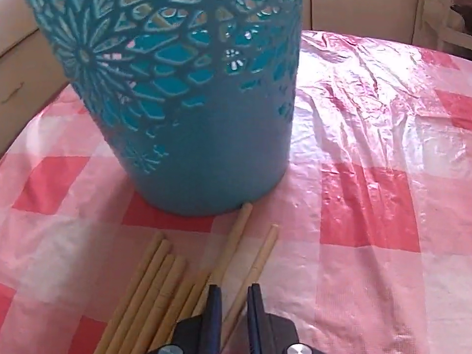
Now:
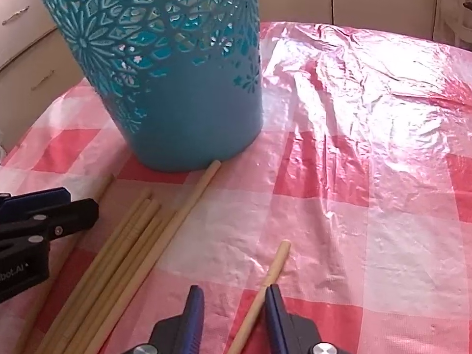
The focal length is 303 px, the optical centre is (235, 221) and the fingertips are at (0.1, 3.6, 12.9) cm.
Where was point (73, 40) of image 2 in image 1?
[69, 52]
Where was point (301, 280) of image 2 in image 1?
[368, 344]
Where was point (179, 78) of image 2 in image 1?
[218, 109]
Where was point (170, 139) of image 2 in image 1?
[196, 181]
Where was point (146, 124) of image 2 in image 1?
[166, 164]
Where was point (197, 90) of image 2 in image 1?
[238, 123]
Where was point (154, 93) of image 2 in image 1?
[184, 127]
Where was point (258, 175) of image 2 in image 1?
[299, 220]
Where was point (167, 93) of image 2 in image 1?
[201, 127]
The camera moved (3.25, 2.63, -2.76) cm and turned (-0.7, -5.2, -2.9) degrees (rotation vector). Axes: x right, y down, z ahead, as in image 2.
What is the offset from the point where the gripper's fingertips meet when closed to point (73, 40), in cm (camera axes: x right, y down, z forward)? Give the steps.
In image 1: (69, 52)
Lens distortion: too large to triangulate
Depth ~ 11.3 cm
Right of the camera ~ -7.9 cm
Down from the camera ~ -8.9 cm
From the fingertips = (right, down, depth) - fingertips = (-7.9, -8.9, 11.3) - (0.1, 3.6, 12.9) = (-8.0, -12.5, -1.6) cm
Between the fingers? no
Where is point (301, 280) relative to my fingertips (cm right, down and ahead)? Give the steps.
In image 1: (368, 344)
Lens distortion: too large to triangulate
Depth ~ 13.2 cm
Right of the camera = (x - centre x) * depth / focal length = (301 - 235) * 13.2 / 303 = 2.9 cm
Down from the camera = (y - centre y) * depth / focal length = (280 - 221) * 13.2 / 303 = 2.6 cm
From the fingertips = (right, down, depth) - fingertips = (2.9, 2.6, 13.2) - (0.1, 3.6, 12.9) = (2.8, -1.0, 0.3) cm
Between the fingers? maybe
